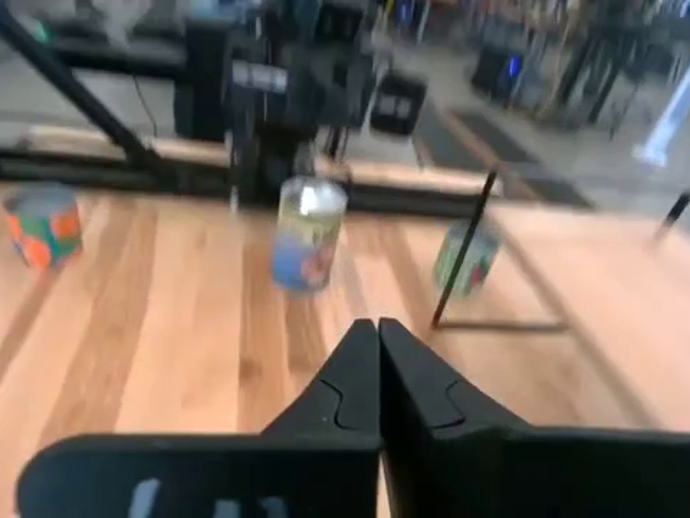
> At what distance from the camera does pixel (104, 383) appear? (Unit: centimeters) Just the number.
35.3
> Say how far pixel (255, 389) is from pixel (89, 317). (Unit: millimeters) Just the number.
166
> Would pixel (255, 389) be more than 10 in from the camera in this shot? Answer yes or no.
yes
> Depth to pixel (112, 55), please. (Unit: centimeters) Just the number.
91.4
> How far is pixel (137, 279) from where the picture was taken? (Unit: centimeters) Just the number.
45.8
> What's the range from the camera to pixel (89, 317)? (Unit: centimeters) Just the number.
40.5
